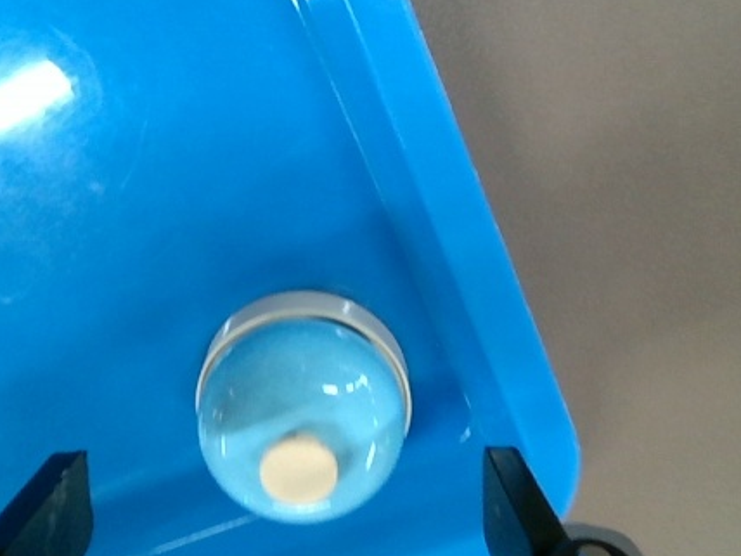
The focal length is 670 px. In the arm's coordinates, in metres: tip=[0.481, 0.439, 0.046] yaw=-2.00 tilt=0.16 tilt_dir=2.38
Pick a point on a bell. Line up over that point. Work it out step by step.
Bell: at (305, 404)
Spot straight below the gripper: (288, 442)
Error right in the image ≈ 0.003 m
Error up in the image ≈ 0.007 m
Image right, in the arm's axes = (cos(yaw), sin(yaw)) = (cos(-2.00), sin(-2.00)) = (-0.416, -0.909)
Image up, in the arm's axes = (-sin(yaw), cos(yaw)) = (0.909, -0.416)
Move = error right * image right + error up * image up = 0.003 * (-0.416, -0.909) + 0.007 * (0.909, -0.416) = (0.005, -0.006) m
New position = tip + move = (0.481, 0.439) + (0.005, -0.006) = (0.486, 0.433) m
Distance to move = sqrt(0.005^2 + (-0.006)^2) = 0.008 m
Lined up before moving (within 0.02 m)? 0.008 < 0.02, so yes
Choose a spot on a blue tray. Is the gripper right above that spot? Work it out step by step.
Blue tray: at (411, 144)
Spot straight below the gripper: (288, 442)
Error right in the image ≈ 0.031 m
Error up in the image ≈ 0.075 m
Image right, in the arm's axes = (cos(yaw), sin(yaw)) = (cos(-2.00), sin(-2.00)) = (-0.416, -0.909)
Image up, in the arm's axes = (-sin(yaw), cos(yaw)) = (0.909, -0.416)
Move = error right * image right + error up * image up = 0.031 * (-0.416, -0.909) + 0.075 * (0.909, -0.416) = (0.055, -0.059) m
New position = tip + move = (0.481, 0.439) + (0.055, -0.059) = (0.536, 0.380) m
Distance to move = sqrt(0.055^2 + (-0.059)^2) = 0.081 m
Lined up (within 0.02 m)? 0.081 >= 0.02, so no
